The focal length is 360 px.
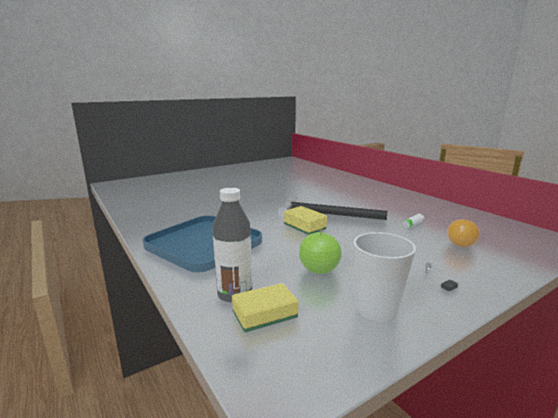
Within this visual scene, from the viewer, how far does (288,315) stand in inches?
20.97

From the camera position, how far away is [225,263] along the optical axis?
1.829ft

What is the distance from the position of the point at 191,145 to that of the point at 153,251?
76.1 centimetres

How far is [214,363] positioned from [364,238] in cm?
28.2

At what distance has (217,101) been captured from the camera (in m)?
1.425

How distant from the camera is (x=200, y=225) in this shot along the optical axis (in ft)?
2.884

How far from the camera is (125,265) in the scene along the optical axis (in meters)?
1.406

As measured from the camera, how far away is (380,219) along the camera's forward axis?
0.915 meters

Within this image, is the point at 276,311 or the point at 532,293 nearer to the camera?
the point at 276,311

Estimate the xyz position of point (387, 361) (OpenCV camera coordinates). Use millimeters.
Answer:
(138, 195, 457)

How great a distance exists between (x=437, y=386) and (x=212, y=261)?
1.005 metres

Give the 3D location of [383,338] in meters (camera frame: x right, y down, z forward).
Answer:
(0.145, 0.180, 0.499)

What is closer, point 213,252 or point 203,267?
point 203,267

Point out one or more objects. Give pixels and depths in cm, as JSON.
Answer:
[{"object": "bottle", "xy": [232, 246], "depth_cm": 54.7}, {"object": "tray", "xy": [189, 244], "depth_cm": 78.1}, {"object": "hammer", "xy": [334, 210], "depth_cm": 94.2}, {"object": "cup", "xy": [381, 273], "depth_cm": 49.6}]

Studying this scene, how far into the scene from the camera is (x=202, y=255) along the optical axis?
0.730 meters

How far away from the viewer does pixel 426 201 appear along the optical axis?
1063 mm

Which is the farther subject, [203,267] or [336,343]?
[203,267]

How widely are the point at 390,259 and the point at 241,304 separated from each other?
0.220 metres
